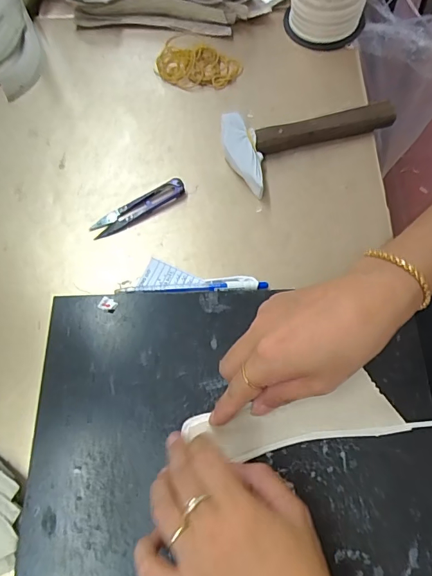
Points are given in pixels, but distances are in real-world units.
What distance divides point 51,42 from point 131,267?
34.1cm

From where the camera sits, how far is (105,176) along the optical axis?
1.425 feet

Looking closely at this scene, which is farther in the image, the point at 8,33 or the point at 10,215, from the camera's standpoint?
the point at 8,33

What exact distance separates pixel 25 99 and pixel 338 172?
0.365 meters

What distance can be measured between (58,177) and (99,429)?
265 mm

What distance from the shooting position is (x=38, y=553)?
0.931 feet

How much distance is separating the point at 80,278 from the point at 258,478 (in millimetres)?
236

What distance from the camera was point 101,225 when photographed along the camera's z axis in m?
0.412

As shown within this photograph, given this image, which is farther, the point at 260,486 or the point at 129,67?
the point at 129,67

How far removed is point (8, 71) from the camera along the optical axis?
484mm

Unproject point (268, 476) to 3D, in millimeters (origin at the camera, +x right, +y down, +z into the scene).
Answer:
(34, 122, 271)

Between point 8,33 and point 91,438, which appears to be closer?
point 91,438

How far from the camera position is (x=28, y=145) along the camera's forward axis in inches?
18.13

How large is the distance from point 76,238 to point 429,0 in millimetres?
1067

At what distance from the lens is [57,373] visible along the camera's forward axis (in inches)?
13.11

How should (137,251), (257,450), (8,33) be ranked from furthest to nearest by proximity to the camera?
(8,33)
(137,251)
(257,450)

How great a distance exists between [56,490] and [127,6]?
1.768 ft

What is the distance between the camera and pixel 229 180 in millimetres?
429

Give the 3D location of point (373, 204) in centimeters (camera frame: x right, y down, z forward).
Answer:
(15.6, -8.2, 41.2)

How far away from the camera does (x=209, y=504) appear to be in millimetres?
244

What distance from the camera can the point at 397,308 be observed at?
0.257 metres

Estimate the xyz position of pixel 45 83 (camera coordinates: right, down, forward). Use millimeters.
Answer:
(-201, -241, 493)

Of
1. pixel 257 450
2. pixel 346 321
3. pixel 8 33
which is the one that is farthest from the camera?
pixel 8 33
